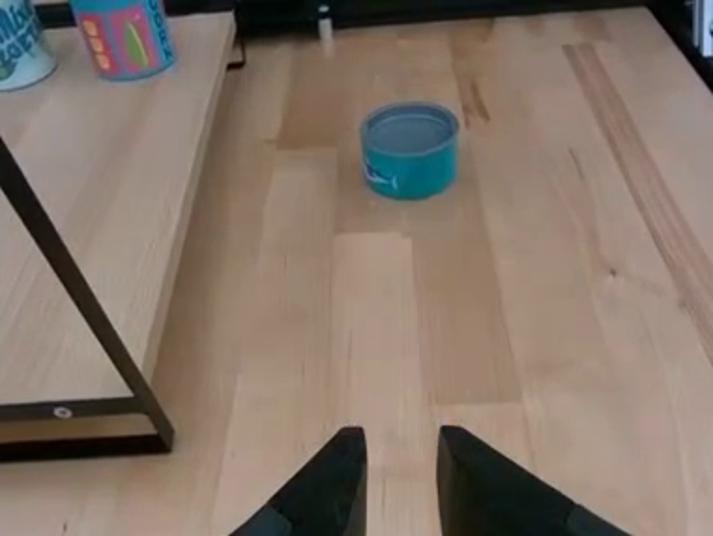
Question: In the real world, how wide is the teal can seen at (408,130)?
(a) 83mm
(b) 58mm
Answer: b

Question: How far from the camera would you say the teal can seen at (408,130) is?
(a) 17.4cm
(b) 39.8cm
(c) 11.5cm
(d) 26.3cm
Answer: b

